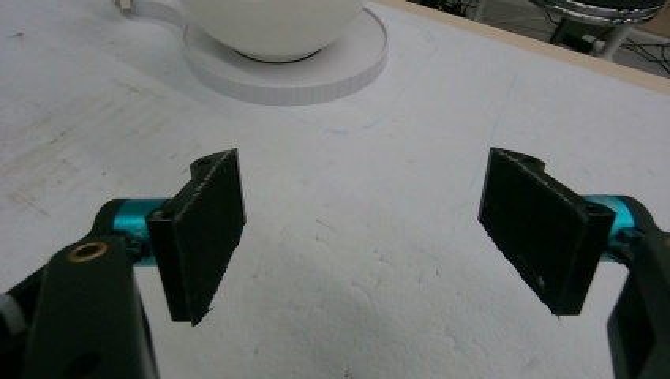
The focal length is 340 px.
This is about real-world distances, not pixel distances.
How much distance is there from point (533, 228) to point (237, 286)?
12.1cm

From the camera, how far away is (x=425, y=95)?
257mm

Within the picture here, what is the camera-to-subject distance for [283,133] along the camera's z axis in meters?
0.222

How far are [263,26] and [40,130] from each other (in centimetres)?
15.2

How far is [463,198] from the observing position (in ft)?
0.643

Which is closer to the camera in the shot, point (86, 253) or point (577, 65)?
point (86, 253)

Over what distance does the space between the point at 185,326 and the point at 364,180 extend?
0.380 feet

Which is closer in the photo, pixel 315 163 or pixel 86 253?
pixel 86 253

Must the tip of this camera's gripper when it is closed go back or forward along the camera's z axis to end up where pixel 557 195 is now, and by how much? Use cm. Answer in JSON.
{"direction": "back", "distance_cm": 3.1}

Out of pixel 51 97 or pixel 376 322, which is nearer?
pixel 376 322

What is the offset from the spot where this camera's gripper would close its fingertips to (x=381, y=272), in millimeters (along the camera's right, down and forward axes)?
(14, 33, 52)

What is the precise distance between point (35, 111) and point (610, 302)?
1.133 feet

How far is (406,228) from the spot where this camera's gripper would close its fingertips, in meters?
0.076

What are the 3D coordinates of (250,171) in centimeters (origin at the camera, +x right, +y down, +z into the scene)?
(-4.9, -1.0, 19.9)

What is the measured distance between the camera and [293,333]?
144mm

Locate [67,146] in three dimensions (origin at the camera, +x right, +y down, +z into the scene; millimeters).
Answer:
(-160, -26, 204)

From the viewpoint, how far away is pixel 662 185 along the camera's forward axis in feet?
0.694

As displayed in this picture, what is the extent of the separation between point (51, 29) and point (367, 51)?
266mm

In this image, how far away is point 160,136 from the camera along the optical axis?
0.698 feet

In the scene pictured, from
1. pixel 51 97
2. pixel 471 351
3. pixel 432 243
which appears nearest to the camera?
pixel 471 351

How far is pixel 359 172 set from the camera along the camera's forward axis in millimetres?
204

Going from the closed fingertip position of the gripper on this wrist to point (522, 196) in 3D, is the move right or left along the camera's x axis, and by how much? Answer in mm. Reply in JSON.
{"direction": "right", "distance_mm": 42}

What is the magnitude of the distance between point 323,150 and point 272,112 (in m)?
0.050

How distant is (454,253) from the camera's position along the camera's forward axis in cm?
17.3

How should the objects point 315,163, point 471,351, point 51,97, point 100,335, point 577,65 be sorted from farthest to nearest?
point 577,65
point 51,97
point 315,163
point 471,351
point 100,335

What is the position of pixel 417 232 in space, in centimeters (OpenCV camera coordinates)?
(4.4, 2.3, 17.9)

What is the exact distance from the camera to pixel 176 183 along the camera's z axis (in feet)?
0.624
